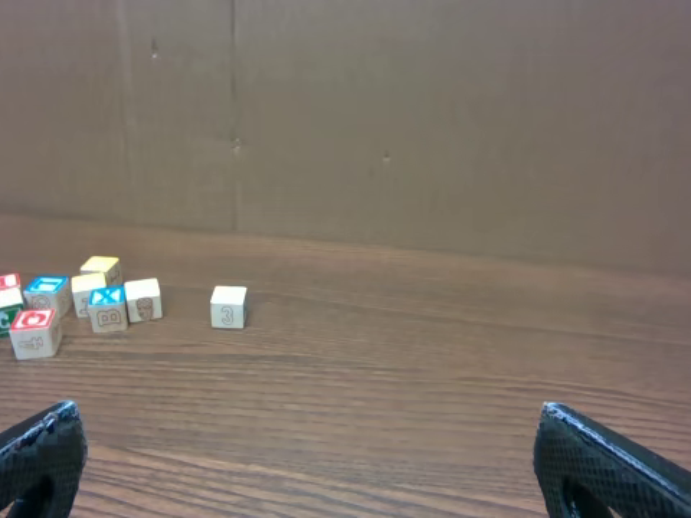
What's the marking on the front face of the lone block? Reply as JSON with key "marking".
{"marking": "3"}
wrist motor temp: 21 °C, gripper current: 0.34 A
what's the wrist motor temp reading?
21 °C
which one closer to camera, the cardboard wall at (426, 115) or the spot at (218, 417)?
That's the spot at (218, 417).
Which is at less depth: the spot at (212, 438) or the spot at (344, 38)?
It's the spot at (212, 438).
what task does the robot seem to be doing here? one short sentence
It looks like it's picking up or arranging small toy blocks on a table.
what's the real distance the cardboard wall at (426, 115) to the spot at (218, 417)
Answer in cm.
Somewhere around 41.3 cm.
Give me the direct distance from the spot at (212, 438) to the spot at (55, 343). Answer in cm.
Straight line: 17.4 cm.
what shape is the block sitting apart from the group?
a cube
